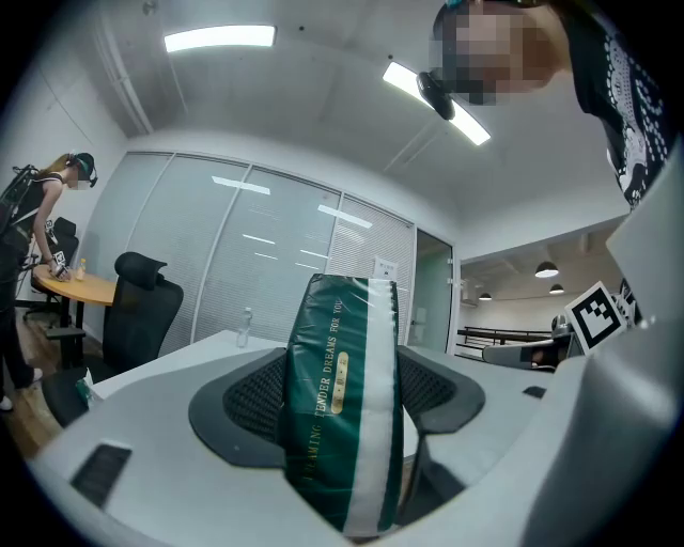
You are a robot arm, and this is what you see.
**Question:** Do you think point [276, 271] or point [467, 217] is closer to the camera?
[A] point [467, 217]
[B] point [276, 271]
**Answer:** B

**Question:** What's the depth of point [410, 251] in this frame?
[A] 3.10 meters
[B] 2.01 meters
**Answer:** B

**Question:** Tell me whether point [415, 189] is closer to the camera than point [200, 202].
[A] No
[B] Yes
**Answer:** A

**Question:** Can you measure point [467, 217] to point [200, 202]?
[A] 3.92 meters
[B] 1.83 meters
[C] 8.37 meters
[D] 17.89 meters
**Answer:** A

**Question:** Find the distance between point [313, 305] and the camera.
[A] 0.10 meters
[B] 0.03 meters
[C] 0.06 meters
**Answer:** A

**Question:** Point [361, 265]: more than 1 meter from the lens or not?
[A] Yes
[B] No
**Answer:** A

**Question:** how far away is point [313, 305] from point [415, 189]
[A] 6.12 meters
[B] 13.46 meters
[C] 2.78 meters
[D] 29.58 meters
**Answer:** C

